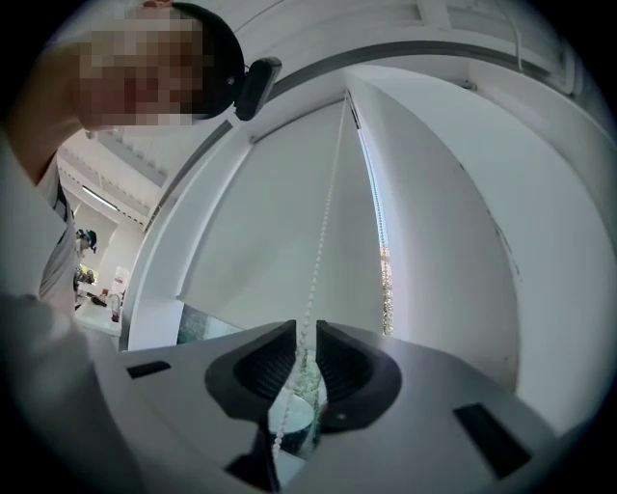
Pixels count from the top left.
what is distance of the point at x=192, y=168 to the camera
In metres, please. Reply in plain English.
Answer:
I'd estimate 1.433 metres.
what is distance of the point at x=327, y=132 to the camera
In metres, please. Reply in plain English.
Answer:
I'd estimate 0.514 metres.
what is distance of the point at x=252, y=223 to the camera
In metres, please. Reply in plain English.
Answer:
I'd estimate 0.453 metres.
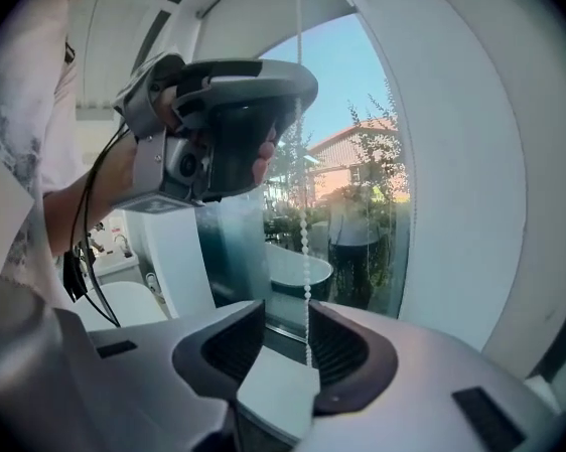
what is distance of the point at x=169, y=144 to the camera
In metres, please. Reply in plain English.
Answer:
I'd estimate 0.095 metres.
what is distance of the point at x=204, y=137 to the camera
In metres, please. Reply in plain English.
Answer:
I'd estimate 0.120 metres.
what is distance of the point at x=279, y=86 to the camera
In metres, please. Reply in plain English.
Answer:
I'd estimate 0.089 metres.
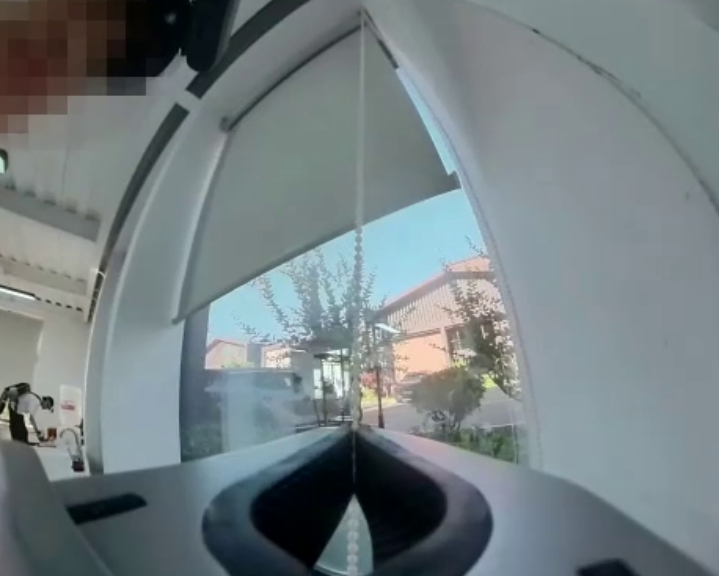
what is distance of the roller blind at x=305, y=173 to the camera
In metres, please. Reply in plain English.
Answer:
I'd estimate 0.459 metres.
what is distance of the point at x=203, y=164 to the camera
In metres, please. Reply in plain English.
Answer:
I'd estimate 0.841 metres.
what is distance of the point at x=193, y=223 to the camera
In metres, please. Reply in plain English.
Answer:
I'd estimate 0.754 metres.
